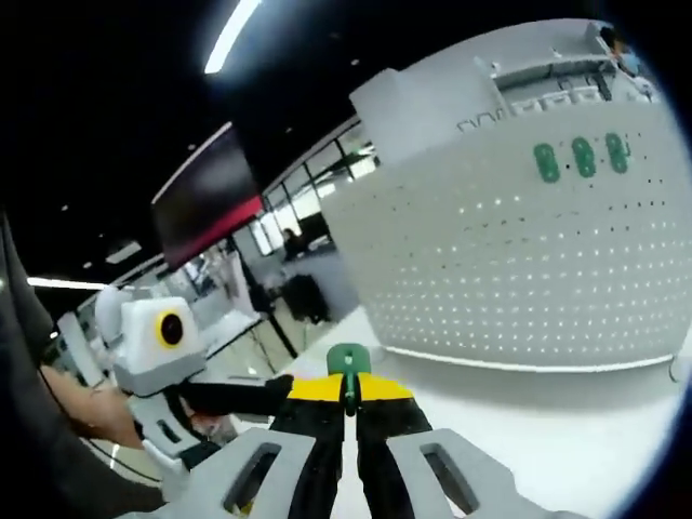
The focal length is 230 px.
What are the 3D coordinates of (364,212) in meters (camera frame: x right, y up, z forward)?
(0.025, 0.093, 0.380)

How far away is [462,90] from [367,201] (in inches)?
104.77

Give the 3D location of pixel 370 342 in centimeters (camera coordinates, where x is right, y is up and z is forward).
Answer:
(5.3, -19.6, 57.7)

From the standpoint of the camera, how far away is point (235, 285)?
2.805 feet

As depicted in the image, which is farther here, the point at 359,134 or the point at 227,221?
the point at 359,134

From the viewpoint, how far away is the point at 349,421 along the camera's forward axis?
35.0 centimetres

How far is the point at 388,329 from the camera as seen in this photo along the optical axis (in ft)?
1.570

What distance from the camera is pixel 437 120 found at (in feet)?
6.917

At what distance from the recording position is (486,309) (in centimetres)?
30.0

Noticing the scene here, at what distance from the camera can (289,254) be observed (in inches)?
117.91

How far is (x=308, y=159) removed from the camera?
170.21 inches

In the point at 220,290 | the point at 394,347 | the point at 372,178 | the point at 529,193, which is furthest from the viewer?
the point at 220,290

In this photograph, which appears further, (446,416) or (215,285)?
(215,285)

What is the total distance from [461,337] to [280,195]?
18.376 feet

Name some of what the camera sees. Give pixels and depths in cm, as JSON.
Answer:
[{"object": "hook", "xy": [347, 361], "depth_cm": 12.2}]

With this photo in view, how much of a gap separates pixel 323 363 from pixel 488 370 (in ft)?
1.307

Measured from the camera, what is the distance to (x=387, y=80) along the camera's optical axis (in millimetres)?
2118

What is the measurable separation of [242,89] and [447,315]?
8.876 feet
